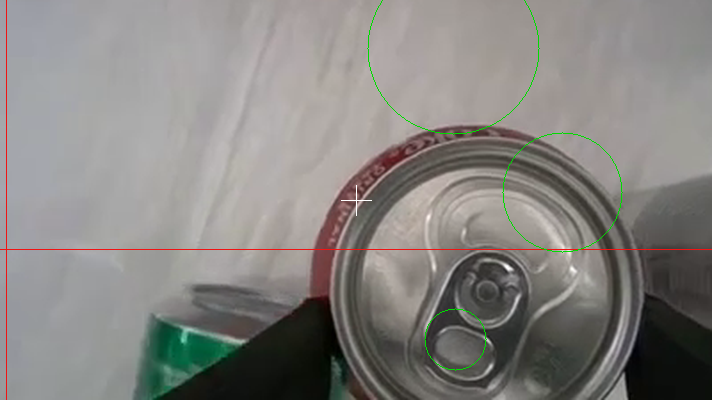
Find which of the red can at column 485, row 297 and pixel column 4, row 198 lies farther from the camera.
Pixel column 4, row 198

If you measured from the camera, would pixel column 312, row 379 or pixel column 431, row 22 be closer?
Pixel column 312, row 379

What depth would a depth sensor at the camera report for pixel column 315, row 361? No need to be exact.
96 mm

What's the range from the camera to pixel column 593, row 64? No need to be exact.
219 mm

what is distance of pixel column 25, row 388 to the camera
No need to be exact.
220 mm

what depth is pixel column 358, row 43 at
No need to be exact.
225 mm

